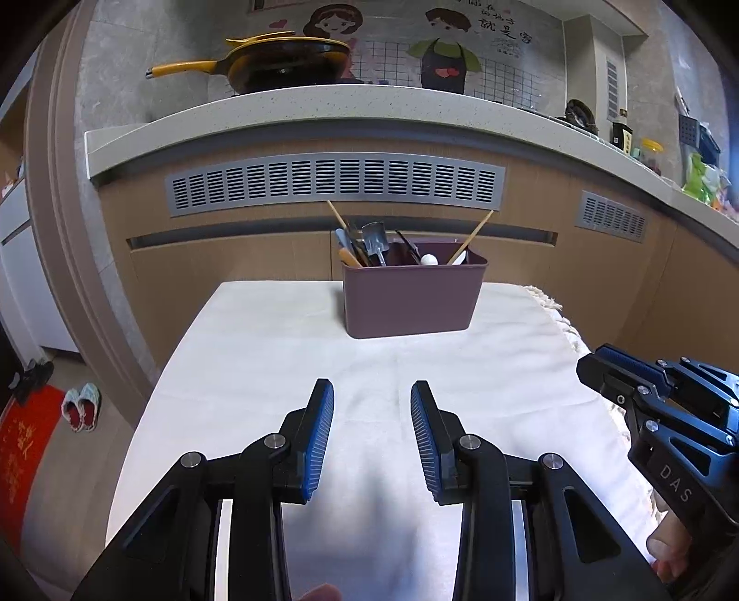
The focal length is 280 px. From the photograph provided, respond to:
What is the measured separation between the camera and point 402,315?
36.7cm

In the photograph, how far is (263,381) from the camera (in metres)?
0.306

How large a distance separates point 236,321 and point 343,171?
0.281m

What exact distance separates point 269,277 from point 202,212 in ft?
0.578

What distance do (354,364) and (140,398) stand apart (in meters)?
0.616

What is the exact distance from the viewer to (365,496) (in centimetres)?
20.5

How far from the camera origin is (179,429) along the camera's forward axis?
237 mm

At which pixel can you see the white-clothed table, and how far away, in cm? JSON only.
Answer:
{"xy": [259, 370], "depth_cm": 32.0}

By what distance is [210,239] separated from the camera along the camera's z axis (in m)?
0.450

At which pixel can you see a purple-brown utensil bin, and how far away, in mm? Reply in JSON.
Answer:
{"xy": [411, 296], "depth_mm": 351}

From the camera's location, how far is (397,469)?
228 millimetres

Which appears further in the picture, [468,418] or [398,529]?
[468,418]

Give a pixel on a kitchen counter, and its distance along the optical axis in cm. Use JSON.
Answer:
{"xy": [324, 111], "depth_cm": 32.6}

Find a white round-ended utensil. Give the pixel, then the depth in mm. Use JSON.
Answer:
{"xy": [430, 260], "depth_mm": 334}

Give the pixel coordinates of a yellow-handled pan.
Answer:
[277,65]

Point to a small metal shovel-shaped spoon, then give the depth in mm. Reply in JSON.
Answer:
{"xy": [377, 241], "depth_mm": 376}

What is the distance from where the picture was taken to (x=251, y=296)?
1.487ft

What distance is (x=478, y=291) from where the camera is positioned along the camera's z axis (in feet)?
1.199

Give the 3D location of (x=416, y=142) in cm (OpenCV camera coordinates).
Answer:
(7.1, -26.2, 37.9)

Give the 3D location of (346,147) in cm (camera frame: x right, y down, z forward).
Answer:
(-3.6, -25.1, 38.0)

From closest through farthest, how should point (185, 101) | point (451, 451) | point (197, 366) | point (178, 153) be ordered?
1. point (451, 451)
2. point (197, 366)
3. point (178, 153)
4. point (185, 101)

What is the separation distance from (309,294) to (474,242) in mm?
305

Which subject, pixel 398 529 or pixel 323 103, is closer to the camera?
pixel 398 529
